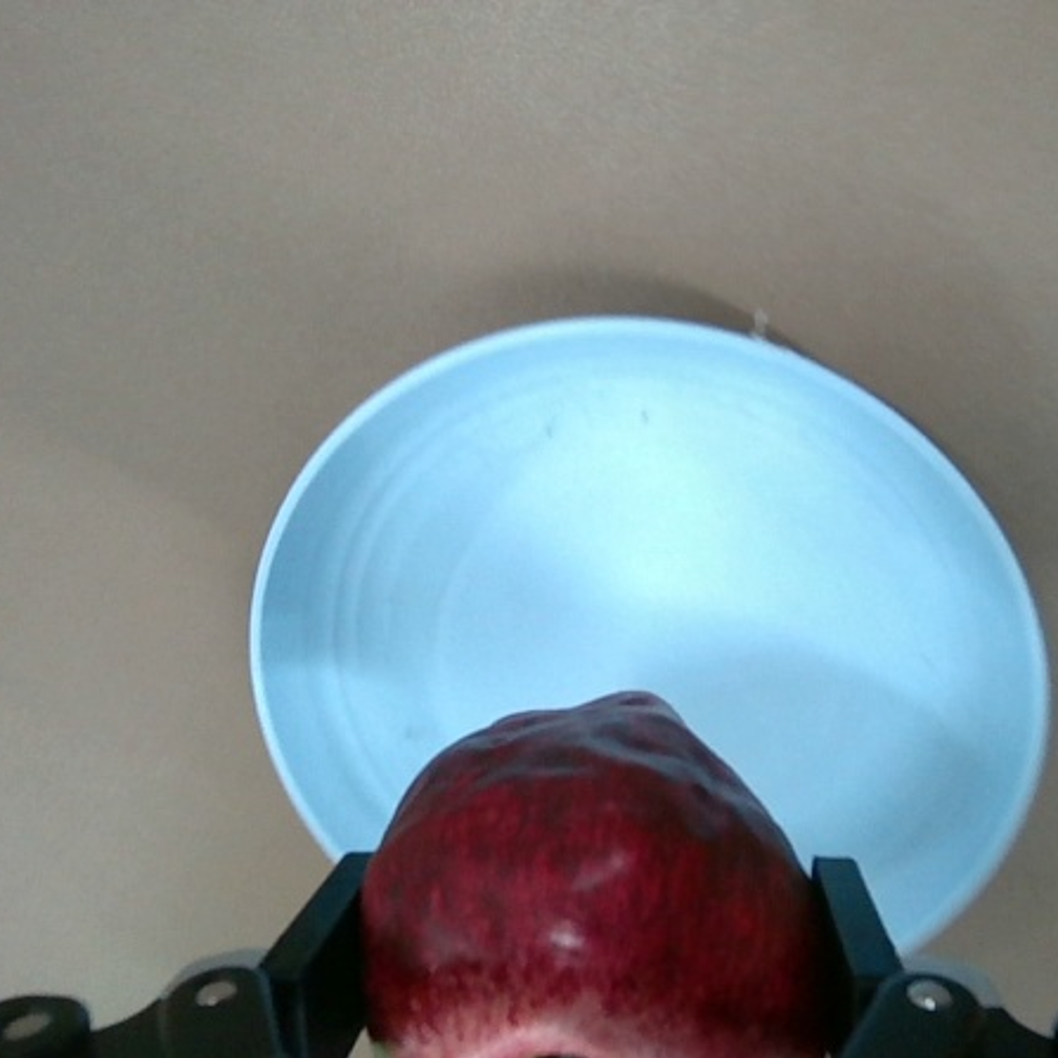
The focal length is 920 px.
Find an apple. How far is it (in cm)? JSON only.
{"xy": [597, 947], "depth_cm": 11.7}
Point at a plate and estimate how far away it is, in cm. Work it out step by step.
Position in the image: (578, 510)
Endpoints: (262, 549), (1048, 676)
Apparent size = sqrt((1048 - 262)**2 + (676 - 549)**2) = 796 px
Physical size ~ 19.1 cm
Distance from the camera = focal length * physical size / apparent size = 920 * 19.1 / 796 = 22.1 cm
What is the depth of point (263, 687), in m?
0.238
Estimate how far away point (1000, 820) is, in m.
0.229
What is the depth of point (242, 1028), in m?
0.103
